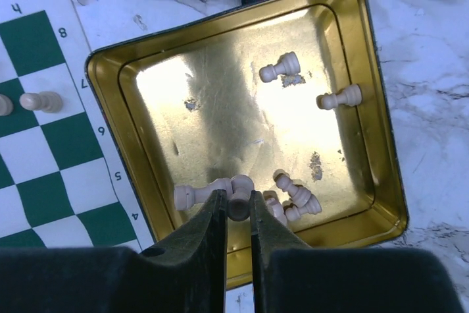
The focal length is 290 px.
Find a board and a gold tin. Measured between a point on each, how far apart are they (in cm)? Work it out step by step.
Board: at (53, 199), depth ≈ 22.7 cm
Gold tin: at (208, 124), depth ≈ 22.2 cm
Gap across the image ≈ 13.8 cm
Depth gap = 22.7 - 22.2 = 0.5 cm
Straight-line distance = √(gap across the image² + depth gap²) = √(13.8² + 0.5²) = 13.8 cm
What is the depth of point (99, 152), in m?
0.223
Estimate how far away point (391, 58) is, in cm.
22.4
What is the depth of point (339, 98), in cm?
21.3
